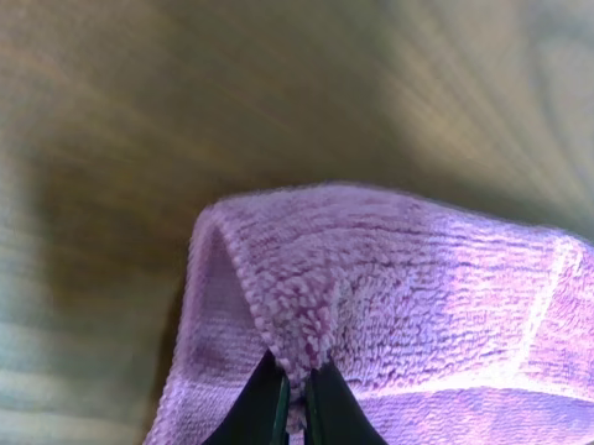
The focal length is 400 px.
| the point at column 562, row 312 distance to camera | 186 millimeters. |
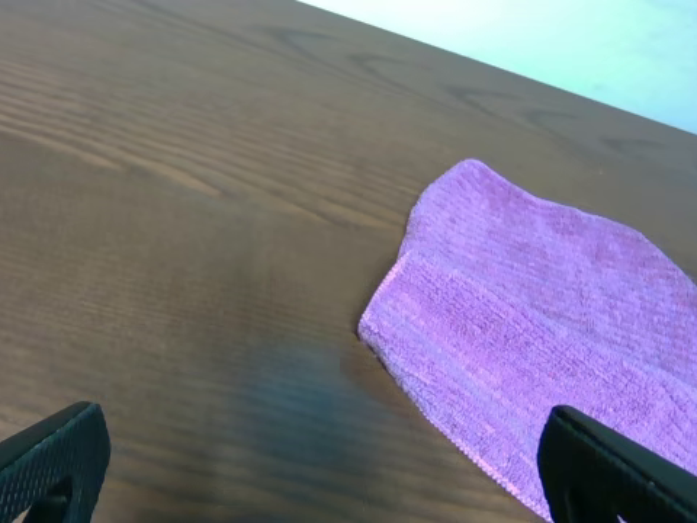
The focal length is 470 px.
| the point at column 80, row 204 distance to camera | 261 millimeters. |
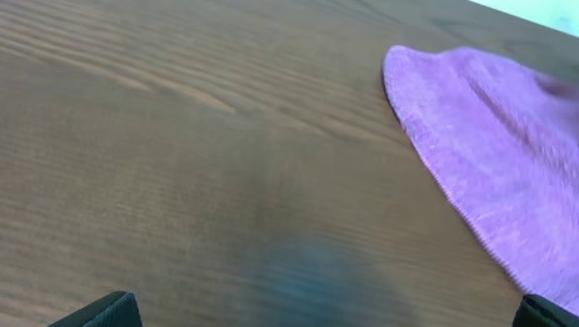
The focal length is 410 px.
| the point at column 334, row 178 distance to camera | 292 millimeters. |
